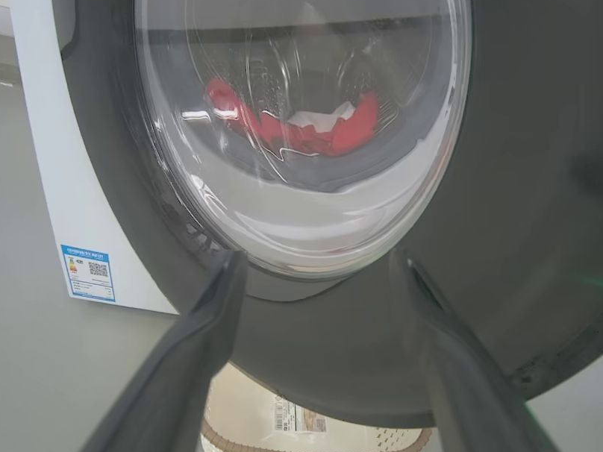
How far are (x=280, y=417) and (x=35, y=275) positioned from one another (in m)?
0.478

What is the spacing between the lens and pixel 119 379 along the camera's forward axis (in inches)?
21.14

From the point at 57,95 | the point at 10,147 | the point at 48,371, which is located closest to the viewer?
the point at 57,95

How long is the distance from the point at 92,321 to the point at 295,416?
353mm

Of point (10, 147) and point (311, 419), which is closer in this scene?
point (311, 419)

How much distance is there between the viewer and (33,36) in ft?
1.152

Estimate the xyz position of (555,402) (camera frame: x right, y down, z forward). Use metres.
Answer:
(0.466, 0.325, 0.650)

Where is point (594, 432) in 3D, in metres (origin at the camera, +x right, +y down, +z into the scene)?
(0.516, 0.367, 0.615)

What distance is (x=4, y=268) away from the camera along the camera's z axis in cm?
63.4

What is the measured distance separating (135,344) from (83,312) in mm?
107

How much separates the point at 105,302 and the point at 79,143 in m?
0.289

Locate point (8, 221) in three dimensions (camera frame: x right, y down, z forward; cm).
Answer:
(-56.9, -0.9, 71.4)

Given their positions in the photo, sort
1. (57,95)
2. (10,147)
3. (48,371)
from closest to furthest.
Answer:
(57,95) → (48,371) → (10,147)

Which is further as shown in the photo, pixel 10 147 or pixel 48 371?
pixel 10 147

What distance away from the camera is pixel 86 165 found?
0.442 m

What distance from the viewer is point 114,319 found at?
0.609m

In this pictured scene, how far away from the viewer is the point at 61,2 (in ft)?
1.013

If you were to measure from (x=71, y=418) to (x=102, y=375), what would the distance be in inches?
2.53

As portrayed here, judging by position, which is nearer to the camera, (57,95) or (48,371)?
(57,95)

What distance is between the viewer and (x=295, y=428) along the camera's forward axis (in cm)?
52.8

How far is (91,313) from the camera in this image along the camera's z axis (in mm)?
609

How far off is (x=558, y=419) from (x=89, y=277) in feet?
2.697

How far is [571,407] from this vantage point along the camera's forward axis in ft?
2.127
